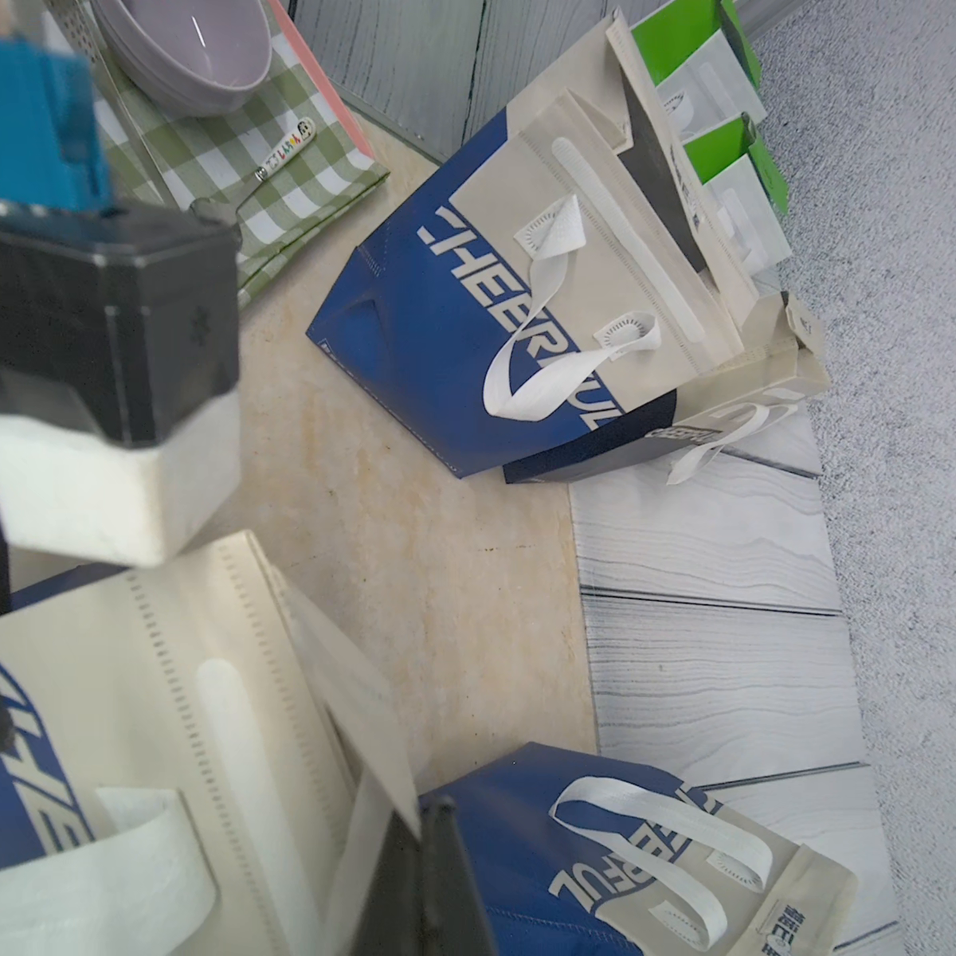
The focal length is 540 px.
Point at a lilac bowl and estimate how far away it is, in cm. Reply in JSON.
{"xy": [193, 48], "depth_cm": 37.6}
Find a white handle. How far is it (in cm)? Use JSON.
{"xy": [613, 794], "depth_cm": 38.6}
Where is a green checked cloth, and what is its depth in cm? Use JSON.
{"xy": [209, 150], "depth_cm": 38.6}
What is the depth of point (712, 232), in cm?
33.5
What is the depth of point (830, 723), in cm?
47.4
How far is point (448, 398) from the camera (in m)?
0.421
